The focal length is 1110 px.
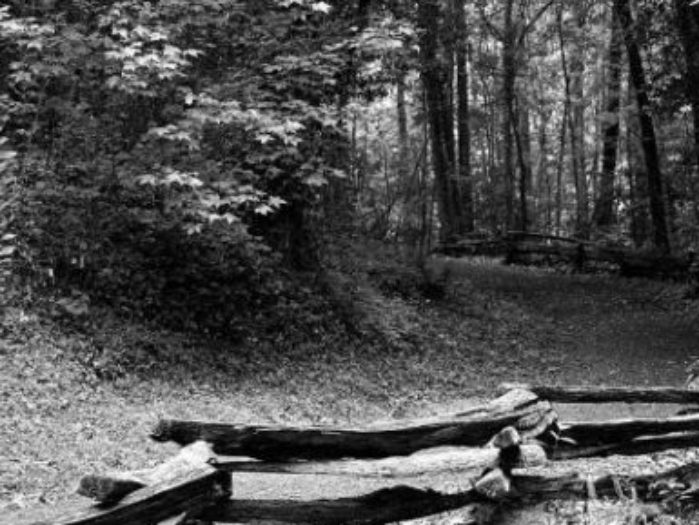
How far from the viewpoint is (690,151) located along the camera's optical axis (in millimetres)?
28642

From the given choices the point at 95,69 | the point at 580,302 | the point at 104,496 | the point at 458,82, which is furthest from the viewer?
the point at 458,82

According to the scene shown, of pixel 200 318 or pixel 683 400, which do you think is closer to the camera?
pixel 683 400

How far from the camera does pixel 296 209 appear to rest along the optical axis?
17.0 m

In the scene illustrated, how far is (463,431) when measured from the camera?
8.27 m

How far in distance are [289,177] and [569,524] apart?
8.47 meters

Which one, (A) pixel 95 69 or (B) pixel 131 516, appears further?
(A) pixel 95 69

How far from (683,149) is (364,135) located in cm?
1149

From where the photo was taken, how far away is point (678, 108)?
2665cm

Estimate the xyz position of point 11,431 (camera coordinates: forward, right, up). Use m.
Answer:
(10.98, -3.26, -1.65)

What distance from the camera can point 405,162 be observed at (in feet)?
126

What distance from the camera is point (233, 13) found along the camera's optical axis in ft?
49.7

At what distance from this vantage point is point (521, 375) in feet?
55.5

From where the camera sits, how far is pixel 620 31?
29.7 meters

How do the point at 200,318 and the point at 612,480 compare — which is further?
the point at 200,318

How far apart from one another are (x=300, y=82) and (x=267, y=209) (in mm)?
2111

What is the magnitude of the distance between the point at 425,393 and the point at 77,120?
19.2 feet

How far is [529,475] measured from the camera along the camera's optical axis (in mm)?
8212

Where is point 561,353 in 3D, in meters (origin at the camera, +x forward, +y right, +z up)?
(19.00, 3.68, -1.57)

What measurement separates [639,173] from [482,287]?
1382 cm

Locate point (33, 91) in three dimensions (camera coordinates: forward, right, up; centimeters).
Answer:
(1524, -415, 224)

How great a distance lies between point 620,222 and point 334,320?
22999mm

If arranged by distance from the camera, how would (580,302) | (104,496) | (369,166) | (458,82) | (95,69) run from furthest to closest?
(369,166)
(458,82)
(580,302)
(95,69)
(104,496)
